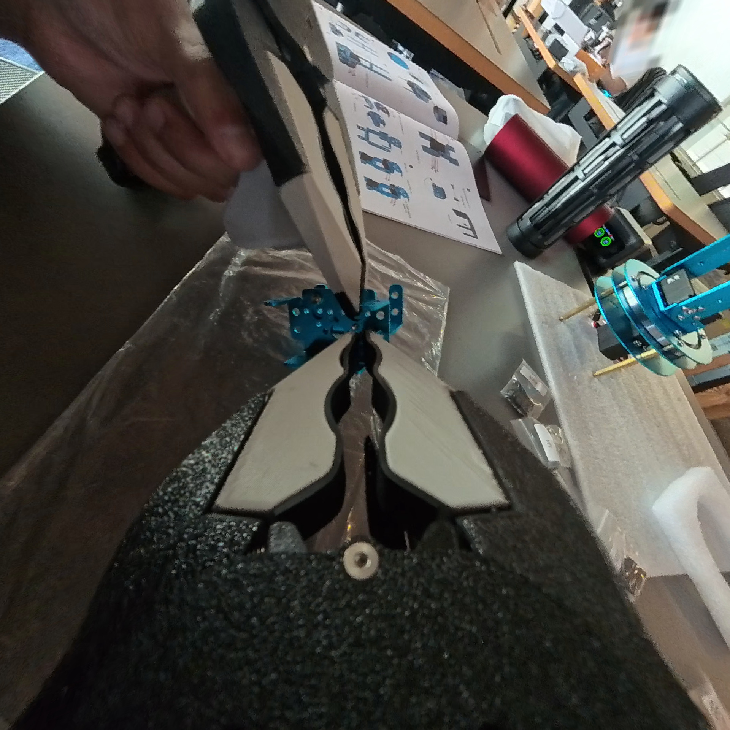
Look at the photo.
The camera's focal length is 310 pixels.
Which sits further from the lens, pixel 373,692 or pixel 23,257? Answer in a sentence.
Of pixel 23,257 and pixel 373,692, the camera is farther from pixel 23,257.
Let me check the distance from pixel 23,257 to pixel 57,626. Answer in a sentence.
In the real scene, pixel 23,257 and pixel 57,626 are separated by 6.2 inches, point to point.
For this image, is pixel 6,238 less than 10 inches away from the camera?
Yes.
